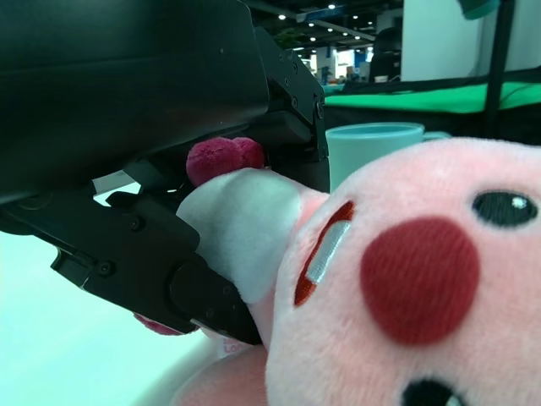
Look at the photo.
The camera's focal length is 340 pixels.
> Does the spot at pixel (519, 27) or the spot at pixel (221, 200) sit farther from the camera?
spot at pixel (519, 27)
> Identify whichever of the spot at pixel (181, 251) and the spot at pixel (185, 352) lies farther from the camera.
spot at pixel (185, 352)
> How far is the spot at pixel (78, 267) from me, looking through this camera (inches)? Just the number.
3.0
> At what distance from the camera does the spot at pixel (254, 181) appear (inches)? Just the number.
4.4
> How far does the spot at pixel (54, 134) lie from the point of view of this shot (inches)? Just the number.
2.1
